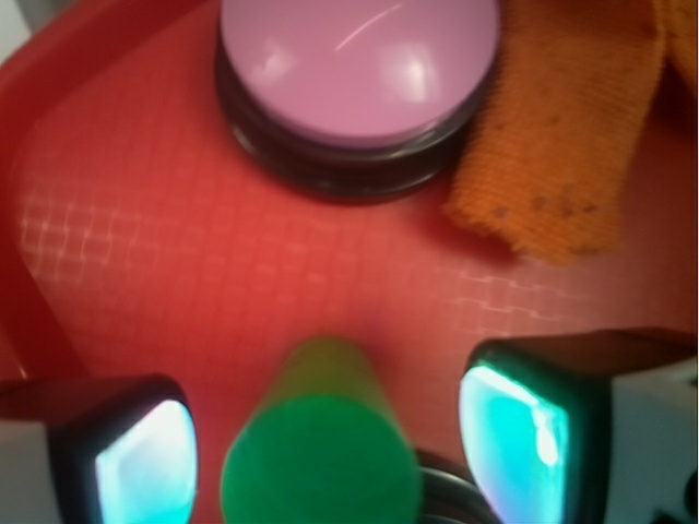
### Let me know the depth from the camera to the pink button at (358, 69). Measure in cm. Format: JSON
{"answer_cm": 8.2}

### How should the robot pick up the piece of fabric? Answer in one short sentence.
Pinch a fold of it firmly between the fingers and lift it gently, since it is soft and bends easily.

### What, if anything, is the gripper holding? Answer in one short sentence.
The gripper doesn't seem to be holding anything, as there are gaps between its fingers and the object between them.

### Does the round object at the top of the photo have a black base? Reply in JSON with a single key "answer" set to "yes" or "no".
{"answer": "yes"}

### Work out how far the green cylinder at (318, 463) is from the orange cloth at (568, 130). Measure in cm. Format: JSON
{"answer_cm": 9.6}

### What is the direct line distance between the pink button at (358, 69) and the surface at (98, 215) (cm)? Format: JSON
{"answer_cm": 9.1}

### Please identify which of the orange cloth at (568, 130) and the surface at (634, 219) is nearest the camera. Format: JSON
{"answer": "orange cloth at (568, 130)"}

